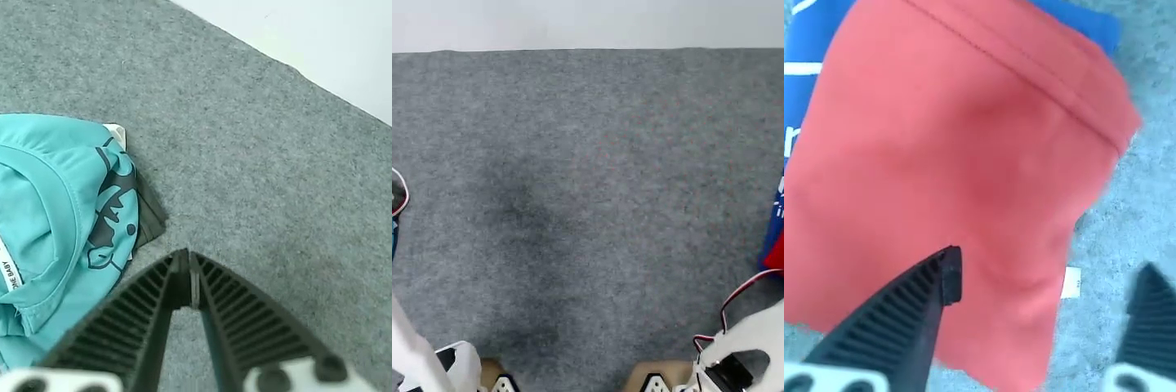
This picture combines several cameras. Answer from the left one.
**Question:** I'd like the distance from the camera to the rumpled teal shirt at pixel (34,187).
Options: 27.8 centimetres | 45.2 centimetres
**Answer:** 27.8 centimetres

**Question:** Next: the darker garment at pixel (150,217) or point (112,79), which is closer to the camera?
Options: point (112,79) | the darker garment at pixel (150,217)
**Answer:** the darker garment at pixel (150,217)

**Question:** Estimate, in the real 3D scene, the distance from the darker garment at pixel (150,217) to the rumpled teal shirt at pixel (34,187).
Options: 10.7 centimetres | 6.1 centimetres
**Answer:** 10.7 centimetres

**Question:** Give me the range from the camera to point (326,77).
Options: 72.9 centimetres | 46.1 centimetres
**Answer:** 46.1 centimetres

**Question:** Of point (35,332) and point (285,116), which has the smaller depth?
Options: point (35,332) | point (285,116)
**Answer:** point (35,332)

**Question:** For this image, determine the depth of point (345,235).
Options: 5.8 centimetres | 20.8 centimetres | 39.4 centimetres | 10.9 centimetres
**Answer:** 39.4 centimetres

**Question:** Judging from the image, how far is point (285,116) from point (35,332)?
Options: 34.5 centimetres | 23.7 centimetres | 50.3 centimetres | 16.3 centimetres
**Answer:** 34.5 centimetres

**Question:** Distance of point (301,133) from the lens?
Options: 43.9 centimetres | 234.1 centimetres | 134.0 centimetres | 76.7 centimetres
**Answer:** 43.9 centimetres

